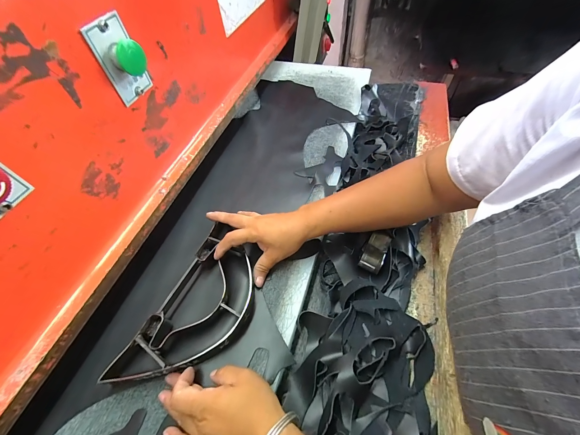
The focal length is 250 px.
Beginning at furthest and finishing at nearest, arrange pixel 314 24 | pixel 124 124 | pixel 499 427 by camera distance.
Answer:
pixel 314 24, pixel 124 124, pixel 499 427

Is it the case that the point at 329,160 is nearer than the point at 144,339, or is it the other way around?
the point at 144,339

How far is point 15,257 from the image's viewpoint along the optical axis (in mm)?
263

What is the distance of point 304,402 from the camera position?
33.1 cm

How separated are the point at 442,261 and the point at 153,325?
43.6cm

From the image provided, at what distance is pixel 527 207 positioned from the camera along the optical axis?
19.8 cm

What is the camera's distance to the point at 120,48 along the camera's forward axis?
0.307 metres

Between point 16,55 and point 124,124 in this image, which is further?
point 124,124

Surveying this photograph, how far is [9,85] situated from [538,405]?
1.552 feet

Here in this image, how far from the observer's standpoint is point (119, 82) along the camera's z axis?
0.324m

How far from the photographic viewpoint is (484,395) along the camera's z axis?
193 millimetres

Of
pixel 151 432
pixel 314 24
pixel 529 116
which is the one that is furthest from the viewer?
pixel 314 24

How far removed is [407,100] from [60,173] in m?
0.754

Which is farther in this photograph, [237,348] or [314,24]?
[314,24]

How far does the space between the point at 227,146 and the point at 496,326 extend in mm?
557

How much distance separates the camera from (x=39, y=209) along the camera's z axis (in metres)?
0.270

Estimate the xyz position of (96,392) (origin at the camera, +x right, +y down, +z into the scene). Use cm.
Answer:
(-24.5, 22.2, 32.2)

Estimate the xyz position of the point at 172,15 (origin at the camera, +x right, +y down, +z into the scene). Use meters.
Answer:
(-0.177, -0.304, 0.381)

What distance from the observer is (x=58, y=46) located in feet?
0.843

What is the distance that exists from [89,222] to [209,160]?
274 mm

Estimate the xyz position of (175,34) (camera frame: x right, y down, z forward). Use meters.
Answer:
(-0.180, -0.288, 0.400)

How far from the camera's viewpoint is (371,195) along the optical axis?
374 millimetres

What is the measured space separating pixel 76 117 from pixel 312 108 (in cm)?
50.8
